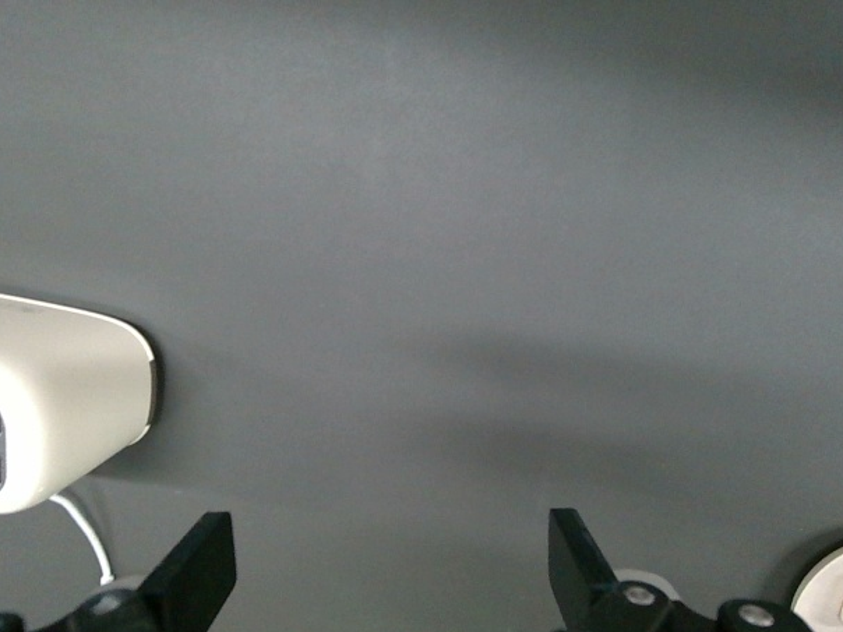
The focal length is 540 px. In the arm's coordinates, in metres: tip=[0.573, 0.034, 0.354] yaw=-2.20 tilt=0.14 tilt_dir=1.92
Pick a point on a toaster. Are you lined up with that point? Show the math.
Toaster: pixel (52, 402)
Spot straight below the gripper: (445, 330)
Offset right in the picture ≈ -0.288 m
Offset up in the picture ≈ -0.025 m
Picture right, in the arm's axes = (cos(yaw), sin(yaw)) = (cos(-2.20), sin(-2.20)) = (-0.589, -0.808)
Picture up, in the arm's axes = (-sin(yaw), cos(yaw)) = (0.808, -0.589)
Move = offset right × picture right + offset up × picture up = -0.288 × (-0.589, -0.808) + (-0.025) × (0.808, -0.589) = (0.149, 0.247) m
Goal = tip + move = (0.573, 0.034) + (0.149, 0.247) = (0.722, 0.281) m
Length of the move = √(0.149² + 0.247²) = 0.288 m
Lined up (within 0.02 m)? 0.288 ≥ 0.02, so no
